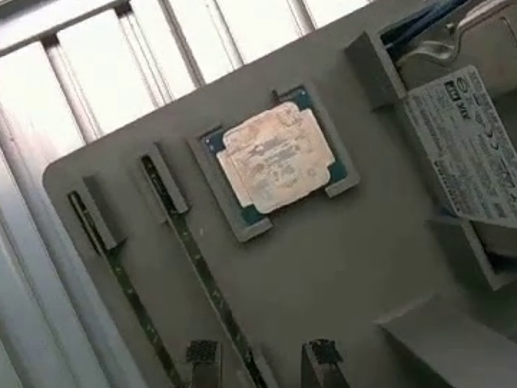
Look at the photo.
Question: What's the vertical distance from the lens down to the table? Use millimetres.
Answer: 279

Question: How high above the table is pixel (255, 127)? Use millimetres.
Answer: 20

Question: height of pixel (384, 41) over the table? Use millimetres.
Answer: 34

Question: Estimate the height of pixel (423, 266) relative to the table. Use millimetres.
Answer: 0

